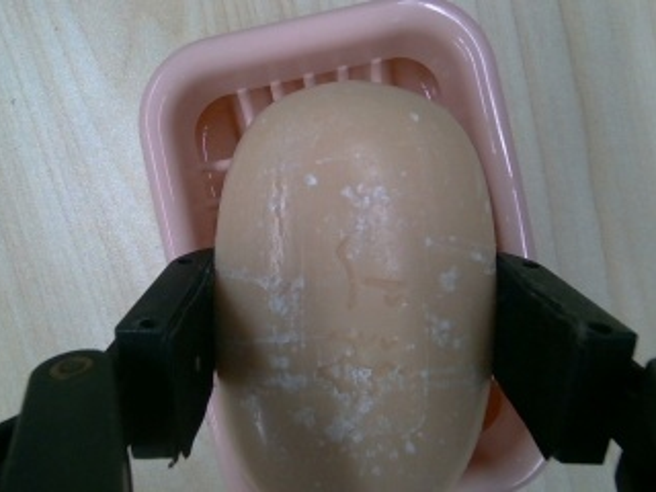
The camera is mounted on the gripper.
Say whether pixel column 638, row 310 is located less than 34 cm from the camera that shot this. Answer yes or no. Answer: Yes.
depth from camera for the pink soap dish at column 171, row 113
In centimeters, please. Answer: 10.1 cm.
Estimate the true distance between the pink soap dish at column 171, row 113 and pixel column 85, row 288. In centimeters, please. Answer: 6.7 cm.
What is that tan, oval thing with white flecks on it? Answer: A bar of soap
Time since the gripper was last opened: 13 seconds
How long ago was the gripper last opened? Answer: The gripper was last opened 13 seconds ago.
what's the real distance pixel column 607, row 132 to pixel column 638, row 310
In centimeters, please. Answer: 5.7 cm.
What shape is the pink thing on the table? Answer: A rectangle with rounded corners
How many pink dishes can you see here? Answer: There is one pink dish.
